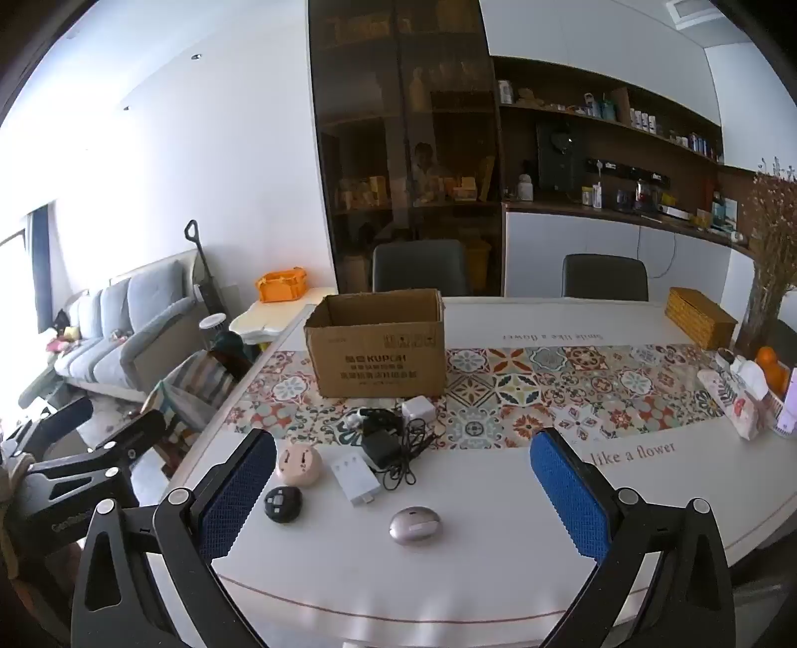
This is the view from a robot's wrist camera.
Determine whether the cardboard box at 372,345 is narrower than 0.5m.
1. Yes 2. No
1

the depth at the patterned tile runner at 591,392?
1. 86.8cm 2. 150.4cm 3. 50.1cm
3

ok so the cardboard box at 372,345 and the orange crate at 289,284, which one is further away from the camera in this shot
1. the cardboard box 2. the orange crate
2

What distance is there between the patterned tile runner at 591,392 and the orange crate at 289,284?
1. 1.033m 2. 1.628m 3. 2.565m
2

